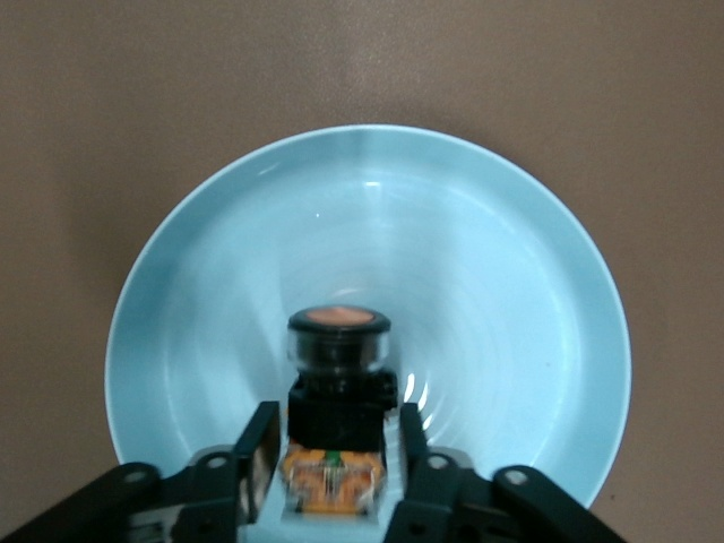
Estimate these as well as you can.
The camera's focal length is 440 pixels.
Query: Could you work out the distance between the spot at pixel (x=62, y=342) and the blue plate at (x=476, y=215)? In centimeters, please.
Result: Approx. 16.4 cm.
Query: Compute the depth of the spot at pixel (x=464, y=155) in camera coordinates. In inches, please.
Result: Approx. 5.6 in.
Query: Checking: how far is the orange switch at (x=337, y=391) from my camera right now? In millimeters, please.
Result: Approx. 147 mm.
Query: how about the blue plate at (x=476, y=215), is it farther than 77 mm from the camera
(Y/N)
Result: Y.
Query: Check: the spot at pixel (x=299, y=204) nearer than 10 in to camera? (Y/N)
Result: Y.
